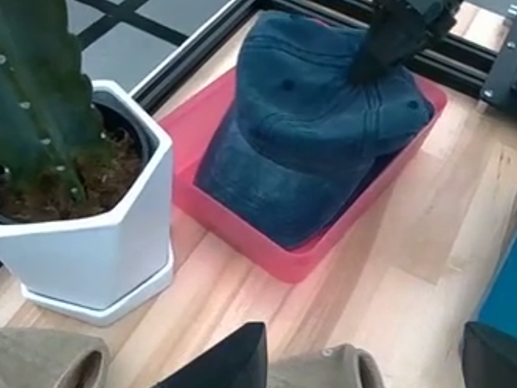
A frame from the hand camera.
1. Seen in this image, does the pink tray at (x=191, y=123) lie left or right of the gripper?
left
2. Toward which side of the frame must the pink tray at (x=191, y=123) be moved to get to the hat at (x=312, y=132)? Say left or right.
right
